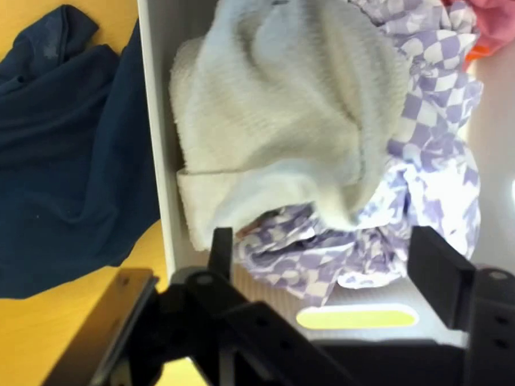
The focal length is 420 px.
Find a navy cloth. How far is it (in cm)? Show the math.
Pixel: (27, 150)
Endpoints: (8, 53), (85, 274)
Size in the image = √((85 - 8)² + (274 - 53)²) = 234 px
Real size ≈ 21.2 cm
Depth = focal length · real size / size in the image = 420 · 21.2 / 234 = 38.1 cm
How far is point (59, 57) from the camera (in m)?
0.38
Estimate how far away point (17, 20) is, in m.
0.40
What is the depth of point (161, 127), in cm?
26.1
